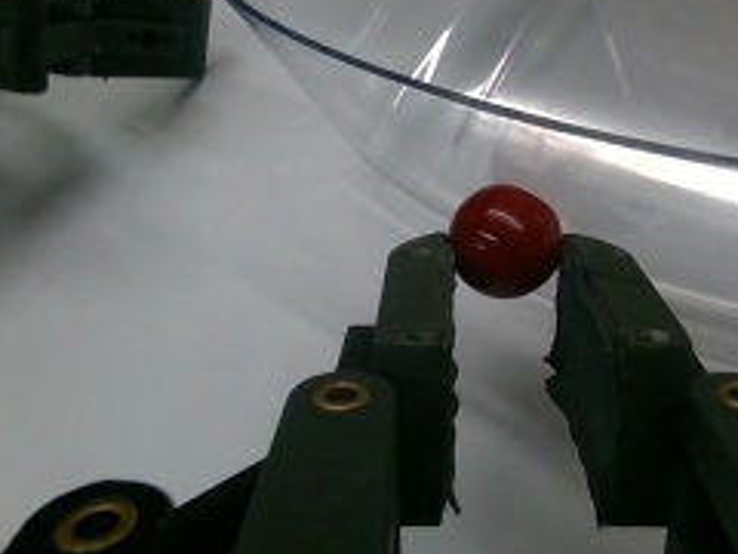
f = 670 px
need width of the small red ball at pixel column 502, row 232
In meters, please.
0.015 meters
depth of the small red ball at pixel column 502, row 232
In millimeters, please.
94 millimeters
